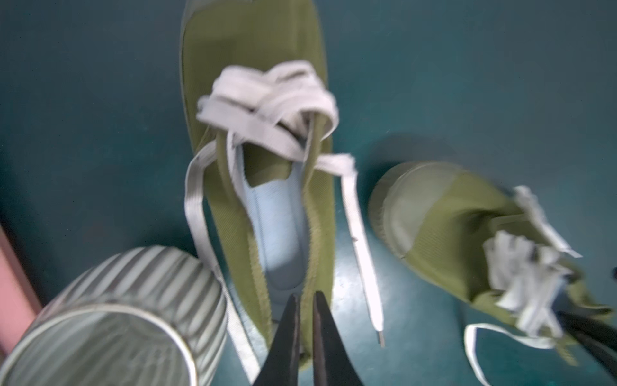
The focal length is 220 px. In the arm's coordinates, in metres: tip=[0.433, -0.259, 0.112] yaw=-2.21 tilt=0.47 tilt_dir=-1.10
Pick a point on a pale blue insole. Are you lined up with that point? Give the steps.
Pale blue insole: pixel (281, 234)
Where the gripper would land: (282, 245)
Error right in the picture: about -0.002 m
Error up in the picture: about 0.009 m
Picture right, in the arm's axes = (cos(yaw), sin(yaw)) = (cos(-2.21), sin(-2.21)) = (-0.597, -0.803)
Picture up, in the arm's axes = (-sin(yaw), cos(yaw)) = (0.803, -0.597)
Move = error right * picture right + error up * picture up = -0.002 * (-0.597, -0.803) + 0.009 * (0.803, -0.597) = (0.008, -0.004) m
New position = tip + move = (0.433, -0.259) + (0.008, -0.004) = (0.441, -0.263) m
Distance to move = sqrt(0.008^2 + (-0.004)^2) = 0.009 m
Lined up (within 0.02 m)? 0.009 < 0.02, so yes
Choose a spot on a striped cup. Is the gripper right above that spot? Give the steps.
Striped cup: pixel (127, 300)
Where the gripper would land: (282, 245)
Error right in the picture: about -0.082 m
Error up in the picture: about 0.000 m
Picture right, in the arm's axes = (cos(yaw), sin(yaw)) = (cos(-2.21), sin(-2.21)) = (-0.597, -0.803)
Picture up, in the arm's axes = (-sin(yaw), cos(yaw)) = (0.803, -0.597)
Move = error right * picture right + error up * picture up = -0.082 * (-0.597, -0.803) + 0.000 * (0.803, -0.597) = (0.049, 0.066) m
New position = tip + move = (0.433, -0.259) + (0.049, 0.066) = (0.482, -0.193) m
Distance to move = sqrt(0.049^2 + 0.066^2) = 0.082 m
Lined up (within 0.02 m)? 0.082 >= 0.02, so no
